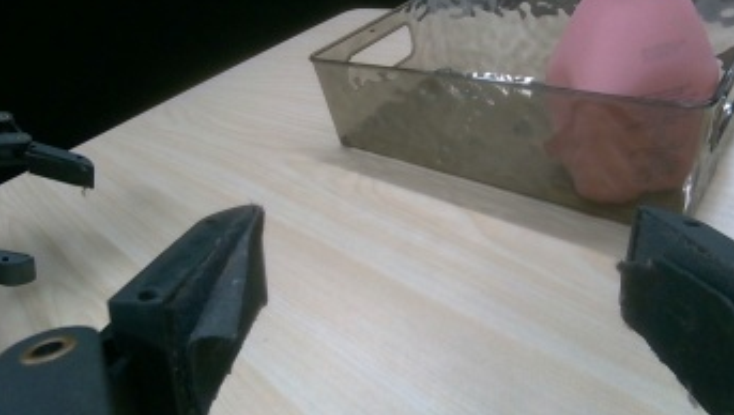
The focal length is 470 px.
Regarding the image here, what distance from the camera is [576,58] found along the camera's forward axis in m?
0.22

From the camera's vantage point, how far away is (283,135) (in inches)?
16.96

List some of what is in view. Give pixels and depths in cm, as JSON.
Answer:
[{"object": "bin", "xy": [461, 123], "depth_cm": 27.6}, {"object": "pink bottle", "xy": [636, 69], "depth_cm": 20.0}]

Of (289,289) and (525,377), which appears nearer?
(525,377)

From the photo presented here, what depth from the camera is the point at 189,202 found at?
0.38 metres

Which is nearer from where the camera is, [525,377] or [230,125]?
[525,377]

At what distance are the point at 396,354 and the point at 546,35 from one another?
11.31 inches

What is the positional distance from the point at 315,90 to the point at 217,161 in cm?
13.5

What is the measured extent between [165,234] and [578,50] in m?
0.30

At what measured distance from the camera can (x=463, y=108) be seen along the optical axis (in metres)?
0.27

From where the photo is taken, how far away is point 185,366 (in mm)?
69

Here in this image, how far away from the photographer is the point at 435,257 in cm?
26.3

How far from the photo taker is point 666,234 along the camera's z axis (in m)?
0.08

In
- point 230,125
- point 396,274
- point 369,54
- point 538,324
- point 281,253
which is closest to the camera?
point 538,324

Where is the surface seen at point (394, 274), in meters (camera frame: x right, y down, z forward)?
(0.016, 0.038, 0.261)

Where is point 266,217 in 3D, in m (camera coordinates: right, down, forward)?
(-0.071, 0.007, 0.337)

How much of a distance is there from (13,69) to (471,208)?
2.616ft

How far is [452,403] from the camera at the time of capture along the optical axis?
19.6cm
